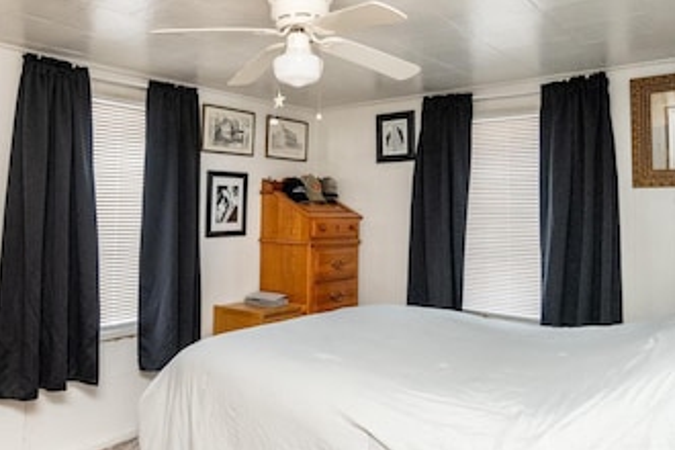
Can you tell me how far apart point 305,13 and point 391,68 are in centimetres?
41

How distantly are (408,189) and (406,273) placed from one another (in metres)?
0.65

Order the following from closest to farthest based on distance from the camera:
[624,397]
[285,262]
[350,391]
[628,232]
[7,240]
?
[624,397]
[350,391]
[7,240]
[628,232]
[285,262]

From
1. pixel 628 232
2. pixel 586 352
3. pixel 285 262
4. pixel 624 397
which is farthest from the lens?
pixel 285 262

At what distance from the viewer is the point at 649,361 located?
163 cm

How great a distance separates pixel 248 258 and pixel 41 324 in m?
1.67

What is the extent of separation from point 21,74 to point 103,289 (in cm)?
132

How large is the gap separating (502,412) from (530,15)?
182cm

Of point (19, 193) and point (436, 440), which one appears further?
point (19, 193)

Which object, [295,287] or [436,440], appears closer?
[436,440]

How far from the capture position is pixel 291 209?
161 inches

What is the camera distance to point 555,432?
147 centimetres

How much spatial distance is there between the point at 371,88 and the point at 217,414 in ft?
8.76

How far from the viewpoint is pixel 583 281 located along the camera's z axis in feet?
11.2

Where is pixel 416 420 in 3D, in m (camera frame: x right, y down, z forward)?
(0.23, 0.59, 1.62)

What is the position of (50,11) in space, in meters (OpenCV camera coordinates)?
(-1.28, -0.94, 2.39)

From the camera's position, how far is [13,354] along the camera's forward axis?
2.74 m

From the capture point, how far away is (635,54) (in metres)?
3.22

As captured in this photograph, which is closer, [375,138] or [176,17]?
[176,17]

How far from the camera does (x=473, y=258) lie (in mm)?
4016

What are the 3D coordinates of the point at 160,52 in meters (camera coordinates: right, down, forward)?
(-0.99, -0.94, 3.03)

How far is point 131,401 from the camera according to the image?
3.43 m

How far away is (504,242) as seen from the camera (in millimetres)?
3925
